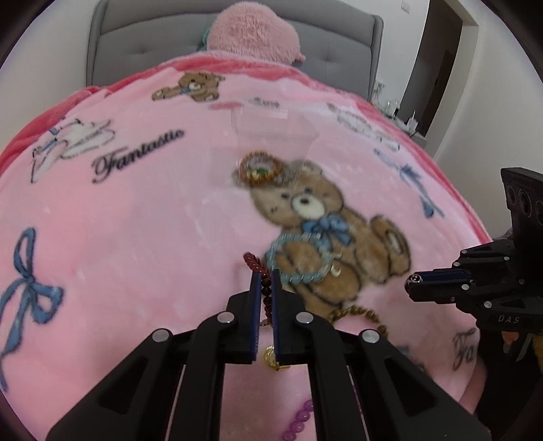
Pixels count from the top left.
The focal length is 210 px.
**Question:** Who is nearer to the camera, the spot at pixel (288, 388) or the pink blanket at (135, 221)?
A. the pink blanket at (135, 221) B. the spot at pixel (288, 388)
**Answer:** B.

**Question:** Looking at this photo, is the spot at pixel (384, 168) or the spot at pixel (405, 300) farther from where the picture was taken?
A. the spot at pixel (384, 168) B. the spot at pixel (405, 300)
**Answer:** A.

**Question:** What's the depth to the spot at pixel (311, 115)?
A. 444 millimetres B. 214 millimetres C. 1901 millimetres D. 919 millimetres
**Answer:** A.

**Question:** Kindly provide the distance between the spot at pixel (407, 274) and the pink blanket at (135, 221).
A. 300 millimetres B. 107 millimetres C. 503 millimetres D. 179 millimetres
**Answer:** A.

